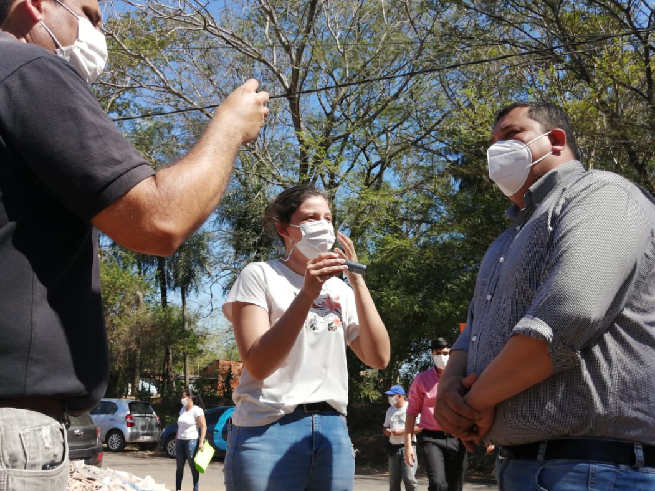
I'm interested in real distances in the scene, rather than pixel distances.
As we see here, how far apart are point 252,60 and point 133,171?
19183mm

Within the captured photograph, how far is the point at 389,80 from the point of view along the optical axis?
20.3 m

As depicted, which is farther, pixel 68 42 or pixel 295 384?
pixel 295 384

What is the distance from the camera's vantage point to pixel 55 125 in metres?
1.60

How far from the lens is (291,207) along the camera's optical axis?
3.59 m

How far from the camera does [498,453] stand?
247 cm

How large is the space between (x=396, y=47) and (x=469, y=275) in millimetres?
6808

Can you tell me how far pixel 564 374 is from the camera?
2.18 meters

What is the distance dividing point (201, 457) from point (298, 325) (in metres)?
6.27

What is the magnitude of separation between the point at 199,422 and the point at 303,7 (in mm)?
11745

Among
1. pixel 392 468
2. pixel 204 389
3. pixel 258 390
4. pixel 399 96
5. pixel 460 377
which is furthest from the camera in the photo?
pixel 204 389

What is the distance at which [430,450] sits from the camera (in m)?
7.50

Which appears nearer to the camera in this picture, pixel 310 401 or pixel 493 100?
pixel 310 401

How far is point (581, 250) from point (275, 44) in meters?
18.7

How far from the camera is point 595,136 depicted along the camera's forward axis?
14.4m

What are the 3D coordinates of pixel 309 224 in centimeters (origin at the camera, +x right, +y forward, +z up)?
(-9, 348, 10)

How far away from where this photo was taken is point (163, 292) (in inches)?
1480

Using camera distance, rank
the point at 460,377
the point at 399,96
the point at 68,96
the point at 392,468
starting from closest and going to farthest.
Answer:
the point at 68,96, the point at 460,377, the point at 392,468, the point at 399,96

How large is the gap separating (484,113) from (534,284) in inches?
556

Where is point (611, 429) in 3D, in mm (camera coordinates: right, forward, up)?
(839, 2125, -542)

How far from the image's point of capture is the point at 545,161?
2773mm

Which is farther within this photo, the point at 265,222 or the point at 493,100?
the point at 493,100

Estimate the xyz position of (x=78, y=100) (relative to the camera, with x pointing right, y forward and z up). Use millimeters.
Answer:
(-576, 1643, 336)
